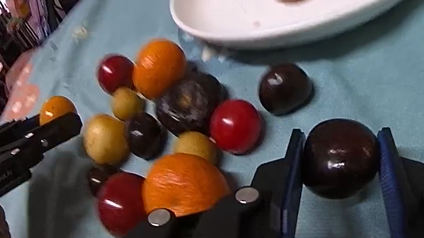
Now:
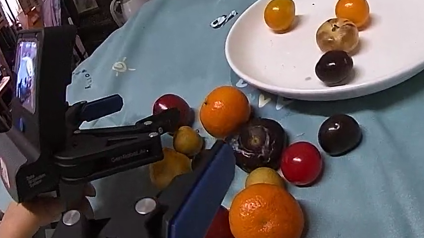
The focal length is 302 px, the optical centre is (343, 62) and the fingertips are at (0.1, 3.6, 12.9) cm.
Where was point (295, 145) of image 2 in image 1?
[228, 104]
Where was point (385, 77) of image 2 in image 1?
[343, 16]
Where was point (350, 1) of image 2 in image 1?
out of view
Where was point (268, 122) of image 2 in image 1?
[204, 78]
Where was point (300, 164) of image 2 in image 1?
[230, 127]
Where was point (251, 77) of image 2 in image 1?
[192, 27]
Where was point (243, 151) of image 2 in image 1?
[172, 113]
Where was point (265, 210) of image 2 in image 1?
[176, 188]
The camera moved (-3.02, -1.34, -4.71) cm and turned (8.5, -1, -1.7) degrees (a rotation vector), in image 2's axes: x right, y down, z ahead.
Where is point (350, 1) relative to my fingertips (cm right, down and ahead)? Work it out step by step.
Match in image 1: out of view, so can't triangulate
Estimated depth ≈ 32.0 cm
Right of the camera = (x − centre x) × depth / focal length = (350 − 343) × 32.0 / 302 = 0.7 cm
Down from the camera = (y − centre y) × depth / focal length = (1 − 62) × 32.0 / 302 = -6.5 cm
From the fingertips = (right, down, depth) − fingertips = (0.7, -6.5, 32.0) − (0.1, 3.6, 12.9) = (0.6, -10.1, 19.1) cm
If I closed now, would that point be between the fingertips? no
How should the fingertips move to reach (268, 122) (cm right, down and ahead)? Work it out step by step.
Match in image 1: (204, 78)
Lens distortion: too large to triangulate
Estimated depth ≈ 22.6 cm
Right of the camera ≈ -5.9 cm
Down from the camera ≈ 4.7 cm
From the fingertips = (right, down, depth) − fingertips = (-5.9, 4.7, 22.6) − (0.1, 3.6, 12.9) = (-6.0, 1.1, 9.7) cm
If I closed now, would that point be between the fingertips? no
